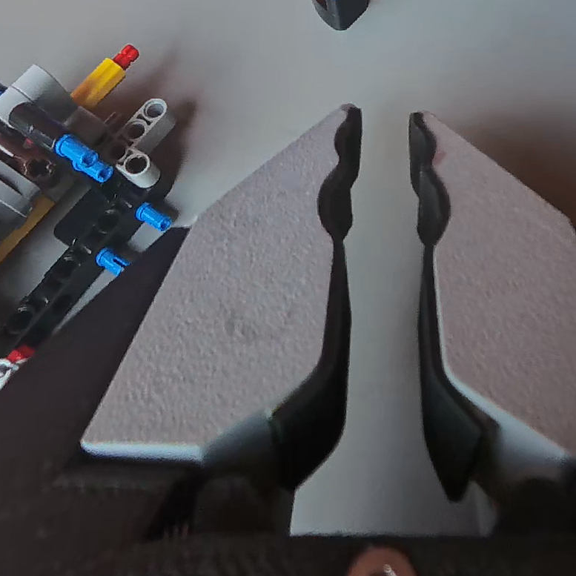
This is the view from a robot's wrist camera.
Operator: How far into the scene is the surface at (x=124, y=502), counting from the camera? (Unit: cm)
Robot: 6.9 centimeters
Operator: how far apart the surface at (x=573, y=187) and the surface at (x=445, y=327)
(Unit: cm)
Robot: 10.8 centimeters
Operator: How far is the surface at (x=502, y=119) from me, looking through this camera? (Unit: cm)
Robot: 16.8 centimeters
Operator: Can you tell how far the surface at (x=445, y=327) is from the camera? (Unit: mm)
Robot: 78 millimeters
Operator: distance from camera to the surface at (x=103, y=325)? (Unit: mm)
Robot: 86 millimeters
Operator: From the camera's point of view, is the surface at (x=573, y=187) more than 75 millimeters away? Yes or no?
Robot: Yes
